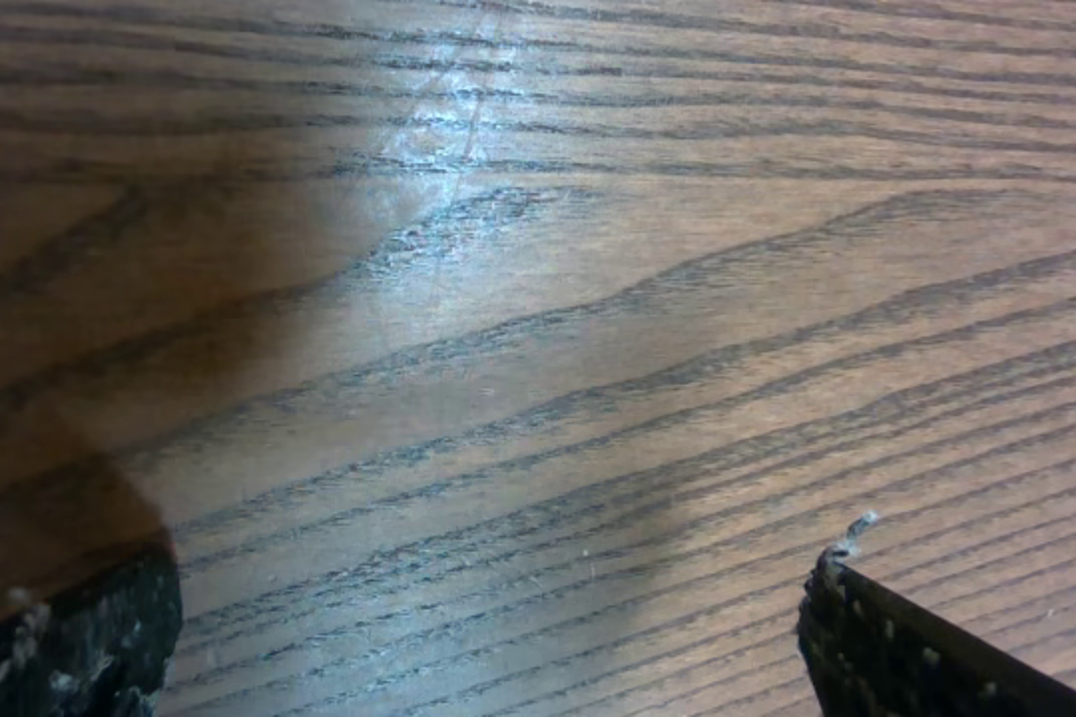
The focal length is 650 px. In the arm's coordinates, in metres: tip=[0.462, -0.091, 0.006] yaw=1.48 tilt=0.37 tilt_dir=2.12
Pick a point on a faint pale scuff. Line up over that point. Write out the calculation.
Faint pale scuff: at (445, 120)
Going straight down, the gripper lands at: (462, 536)
Error right in the image: about -0.002 m
Error up in the image: about 0.066 m
Image right, in the arm's axes = (cos(yaw), sin(yaw)) = (cos(1.48), sin(1.48)) = (0.091, 0.996)
Image up, in the arm's axes = (-sin(yaw), cos(yaw)) = (-0.996, 0.091)
Move = error right * image right + error up * image up = -0.002 * (0.091, 0.996) + 0.066 * (-0.996, 0.091) = (-0.066, 0.004) m
Target = tip + move = (0.462, -0.091) + (-0.066, 0.004) = (0.396, -0.087) m
Length of the move = sqrt((-0.066)^2 + 0.004^2) = 0.066 m
Lined up before moving (within 0.02 m)? 0.066 >= 0.02, so no
